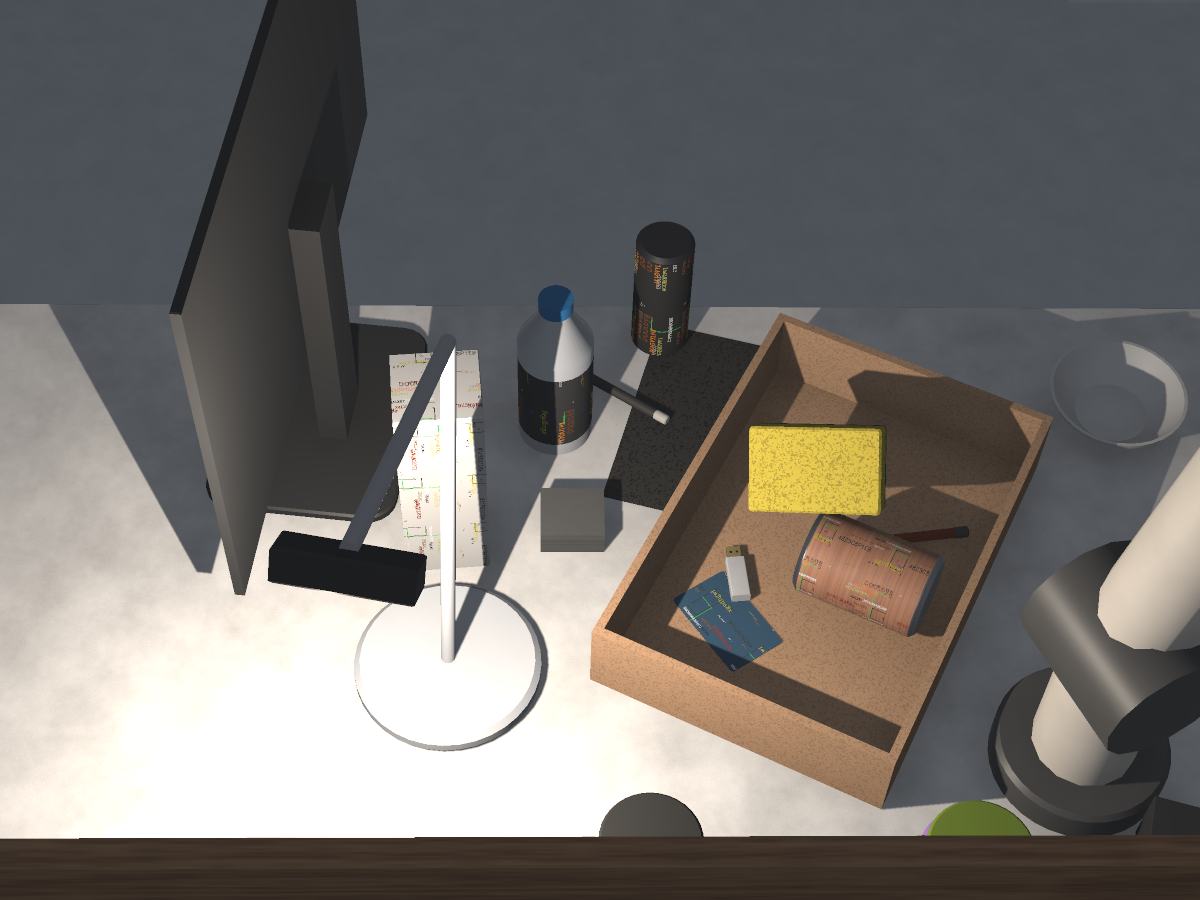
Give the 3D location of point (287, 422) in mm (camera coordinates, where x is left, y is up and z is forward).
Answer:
(258, 23, 1617)

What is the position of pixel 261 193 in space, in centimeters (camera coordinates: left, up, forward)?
(25.0, 18.9, 144.4)

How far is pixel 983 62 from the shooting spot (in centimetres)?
322.0

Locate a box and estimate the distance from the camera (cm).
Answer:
(426,463), 156.2 cm

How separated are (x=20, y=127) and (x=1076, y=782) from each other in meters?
2.152

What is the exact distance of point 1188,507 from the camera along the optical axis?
131.5 cm

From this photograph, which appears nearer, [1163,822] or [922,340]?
[1163,822]

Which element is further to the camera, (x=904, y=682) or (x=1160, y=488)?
(x=1160, y=488)

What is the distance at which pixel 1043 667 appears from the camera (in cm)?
164.0

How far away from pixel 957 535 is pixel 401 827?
0.545 m

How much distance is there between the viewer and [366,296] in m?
2.884

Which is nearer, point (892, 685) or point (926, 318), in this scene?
point (892, 685)

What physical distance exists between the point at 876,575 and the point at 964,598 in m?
0.073

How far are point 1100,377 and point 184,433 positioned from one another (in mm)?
845

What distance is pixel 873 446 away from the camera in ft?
5.266

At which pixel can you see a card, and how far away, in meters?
(727, 622), 1.655 meters

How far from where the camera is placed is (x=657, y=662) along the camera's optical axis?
1.551 meters

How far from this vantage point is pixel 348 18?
67.24 inches

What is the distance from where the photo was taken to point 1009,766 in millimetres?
1545
